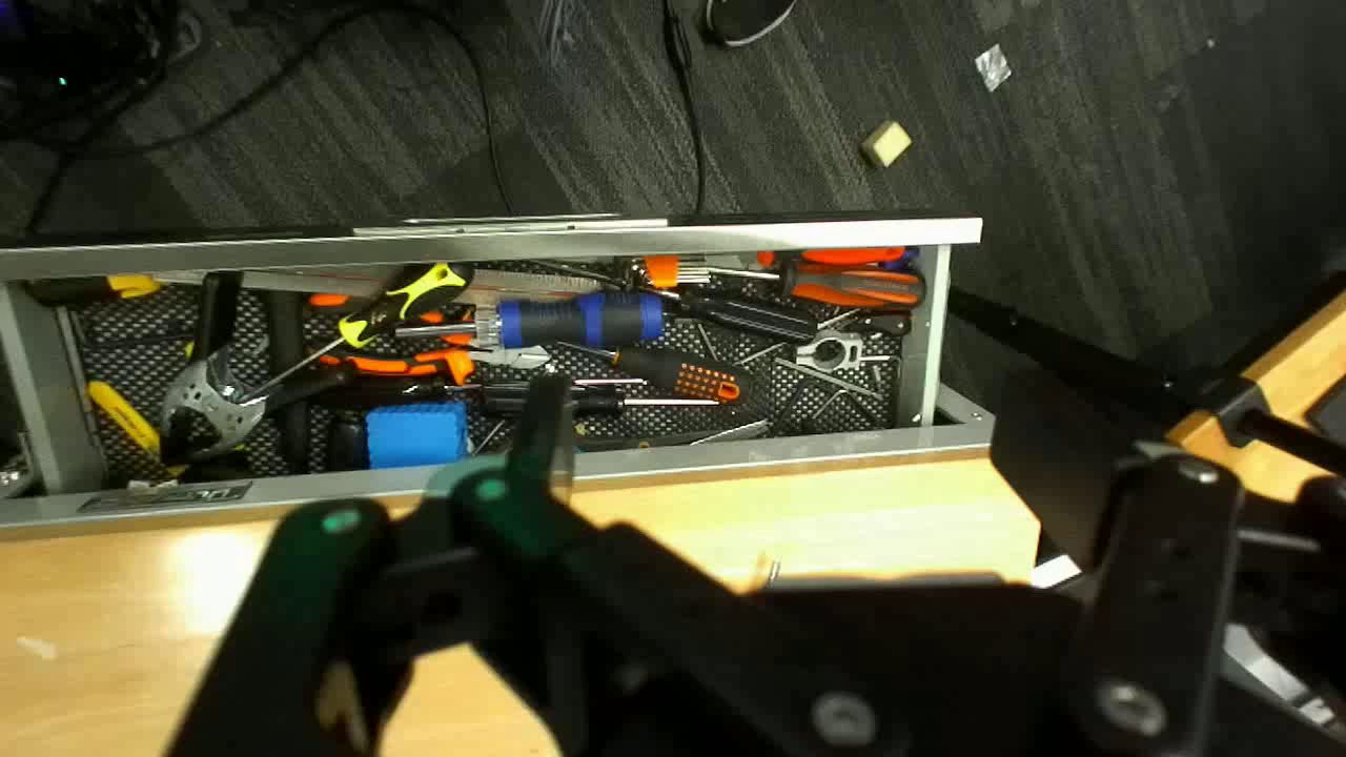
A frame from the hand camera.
> wondering how long the blue block located at 417,434 is
~71 millimetres
> farther from camera: the open drawer or the red-and-grey handle located at 858,286?
the red-and-grey handle
> What's farther from the viewpoint: the blue-and-black handle located at 583,319 or the yellow block located at 886,144?
the yellow block
> I'm about to grab the blue block located at 417,434. How wide is it?
~45 millimetres
